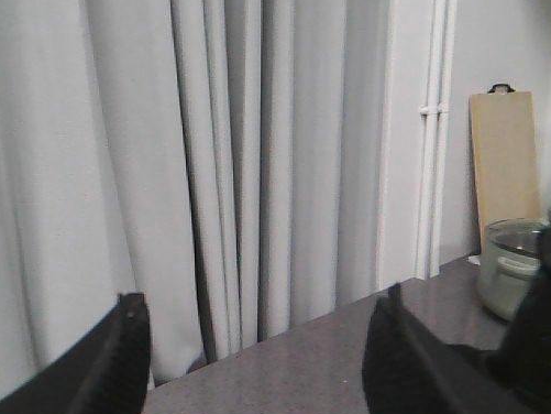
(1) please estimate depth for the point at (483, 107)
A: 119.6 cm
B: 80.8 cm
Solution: A
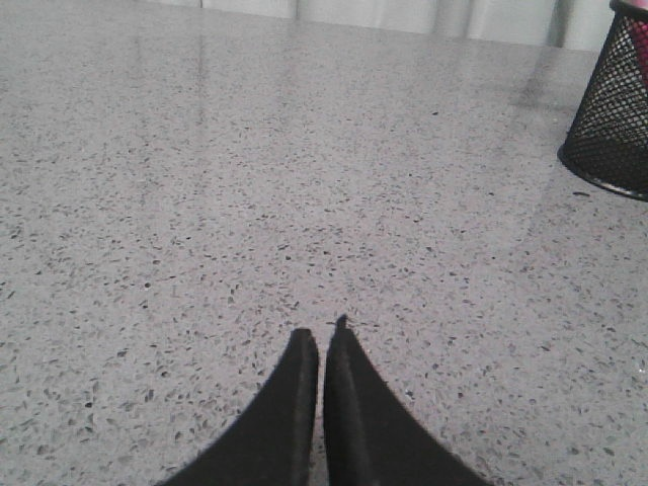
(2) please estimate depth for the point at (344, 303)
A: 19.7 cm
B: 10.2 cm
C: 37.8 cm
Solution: A
